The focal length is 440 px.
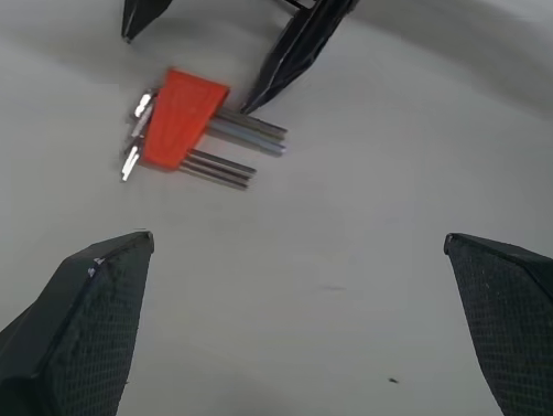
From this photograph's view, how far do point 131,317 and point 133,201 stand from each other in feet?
0.291

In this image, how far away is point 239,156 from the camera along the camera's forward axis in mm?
188

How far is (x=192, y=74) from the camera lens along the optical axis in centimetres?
20.5

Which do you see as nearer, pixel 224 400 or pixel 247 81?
pixel 224 400

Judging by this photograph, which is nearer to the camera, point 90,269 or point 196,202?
point 90,269

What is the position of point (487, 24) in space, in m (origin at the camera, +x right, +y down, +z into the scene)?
(0.134, -0.117, 0.281)

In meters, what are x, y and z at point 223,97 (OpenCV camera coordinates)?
(-0.024, -0.049, 0.193)

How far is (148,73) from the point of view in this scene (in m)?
0.200

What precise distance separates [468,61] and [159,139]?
18.5 centimetres

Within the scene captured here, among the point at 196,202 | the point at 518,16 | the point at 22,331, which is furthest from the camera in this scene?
the point at 518,16

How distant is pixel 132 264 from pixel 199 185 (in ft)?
0.301

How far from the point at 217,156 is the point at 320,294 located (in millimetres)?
73

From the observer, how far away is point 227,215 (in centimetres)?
17.1

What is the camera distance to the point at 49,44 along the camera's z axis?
0.197 m

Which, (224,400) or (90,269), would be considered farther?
(224,400)

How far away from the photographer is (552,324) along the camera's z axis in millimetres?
68

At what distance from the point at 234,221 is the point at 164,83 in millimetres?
70

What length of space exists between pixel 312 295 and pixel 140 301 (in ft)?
0.255

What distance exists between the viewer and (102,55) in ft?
0.656

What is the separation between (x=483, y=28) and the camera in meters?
0.278

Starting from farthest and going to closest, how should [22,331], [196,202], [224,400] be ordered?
[196,202] → [224,400] → [22,331]

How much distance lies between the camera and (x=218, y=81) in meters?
0.207

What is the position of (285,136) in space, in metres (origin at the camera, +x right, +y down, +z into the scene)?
(0.004, -0.032, 0.198)
